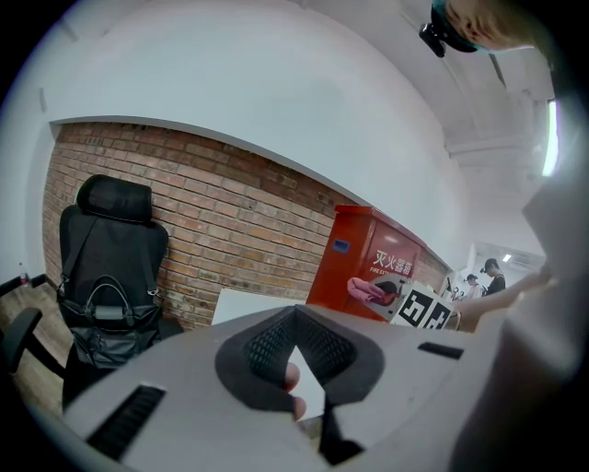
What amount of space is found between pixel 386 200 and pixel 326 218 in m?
0.41

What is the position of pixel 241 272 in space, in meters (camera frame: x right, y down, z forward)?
(-0.270, 0.191, 0.700)

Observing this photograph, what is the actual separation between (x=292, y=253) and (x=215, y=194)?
0.50 metres

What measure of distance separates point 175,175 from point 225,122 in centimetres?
35.2

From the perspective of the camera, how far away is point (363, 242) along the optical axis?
0.35m

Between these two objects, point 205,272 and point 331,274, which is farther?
point 205,272

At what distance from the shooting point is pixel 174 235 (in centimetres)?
56.8

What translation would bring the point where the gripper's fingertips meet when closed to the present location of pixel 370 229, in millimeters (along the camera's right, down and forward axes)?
(200, -73, 234)

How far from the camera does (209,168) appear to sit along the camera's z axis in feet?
1.89

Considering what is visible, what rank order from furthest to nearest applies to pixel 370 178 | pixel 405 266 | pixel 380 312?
pixel 370 178 → pixel 405 266 → pixel 380 312

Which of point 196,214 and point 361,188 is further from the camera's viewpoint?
point 361,188

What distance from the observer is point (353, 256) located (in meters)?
0.37

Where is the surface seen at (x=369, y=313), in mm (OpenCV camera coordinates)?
(256, 259, 394)

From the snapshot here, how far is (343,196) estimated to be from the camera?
81.5cm

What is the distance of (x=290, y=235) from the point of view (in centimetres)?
75.2

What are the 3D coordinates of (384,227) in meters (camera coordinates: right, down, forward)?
(0.262, -0.026, 0.356)

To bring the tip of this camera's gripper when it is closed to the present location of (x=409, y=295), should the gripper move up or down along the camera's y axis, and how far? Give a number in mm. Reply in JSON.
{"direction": "down", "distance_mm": 51}

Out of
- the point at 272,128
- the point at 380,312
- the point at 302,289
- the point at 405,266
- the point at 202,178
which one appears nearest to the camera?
the point at 380,312

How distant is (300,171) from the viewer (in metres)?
0.65

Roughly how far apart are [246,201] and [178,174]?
1.229 feet

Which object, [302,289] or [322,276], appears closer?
[322,276]

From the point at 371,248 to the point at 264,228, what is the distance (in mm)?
508

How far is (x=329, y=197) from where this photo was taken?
786mm

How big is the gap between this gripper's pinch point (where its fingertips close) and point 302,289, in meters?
0.77

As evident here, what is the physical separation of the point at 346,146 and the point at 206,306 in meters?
1.15

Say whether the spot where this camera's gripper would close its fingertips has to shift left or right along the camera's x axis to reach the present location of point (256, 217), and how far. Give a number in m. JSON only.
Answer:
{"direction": "left", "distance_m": 0.191}

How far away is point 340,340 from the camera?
6.3cm
